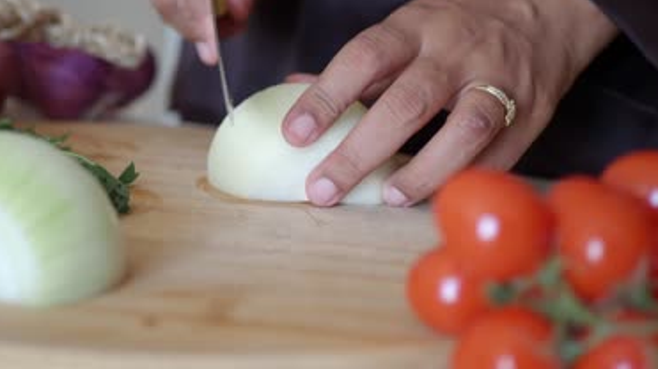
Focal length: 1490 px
Is the red tomato near (493,224) small enough across to fit a 2 centimeters opening?
[A] No
[B] Yes

A

Of the two, the peeled onion near (275,158) and the red tomato near (493,224), which one is farther back?
[A] the peeled onion
[B] the red tomato

A

